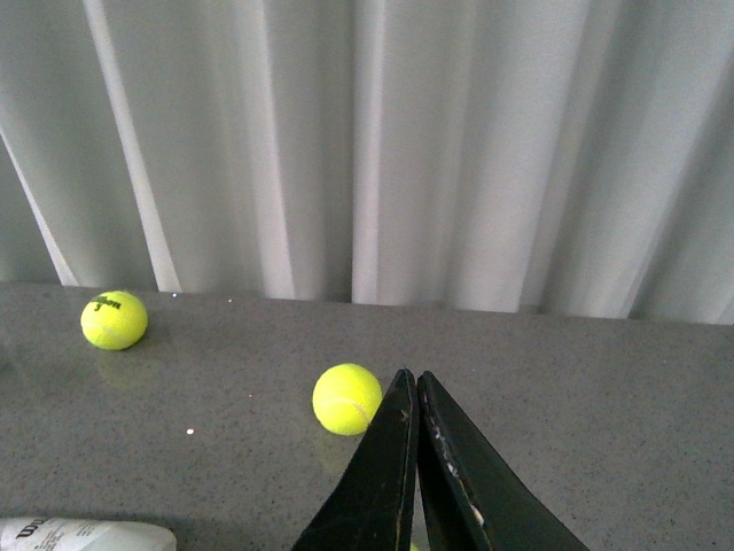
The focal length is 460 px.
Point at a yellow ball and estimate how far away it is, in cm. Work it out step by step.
Location: (348, 393)
Edge pixels: (329, 431), (361, 367)
Apparent size = sqrt((361 - 329)**2 + (431 - 367)**2) = 72 px
Physical size ~ 6.6 cm
Distance = focal length * physical size / apparent size = 460 * 6.6 / 72 = 42.2 cm
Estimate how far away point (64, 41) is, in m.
0.500
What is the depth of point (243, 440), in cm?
44.4
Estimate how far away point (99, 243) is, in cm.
64.3
